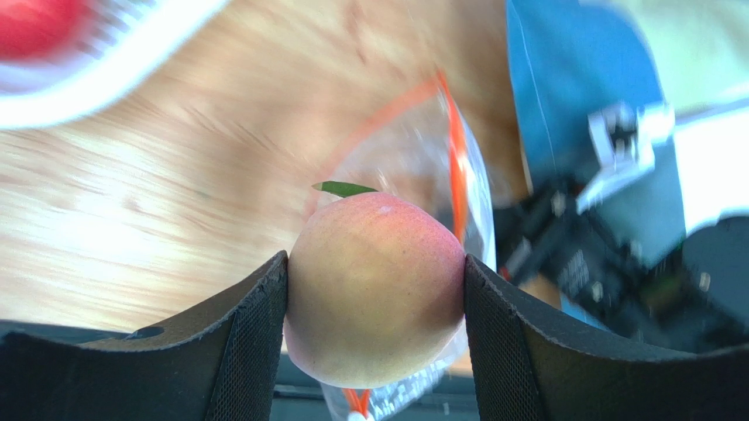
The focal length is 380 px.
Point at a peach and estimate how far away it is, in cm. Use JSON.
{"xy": [375, 258], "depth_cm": 12.4}
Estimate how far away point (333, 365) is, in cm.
12.6
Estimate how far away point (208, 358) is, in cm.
7.2
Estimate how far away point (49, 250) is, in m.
0.242
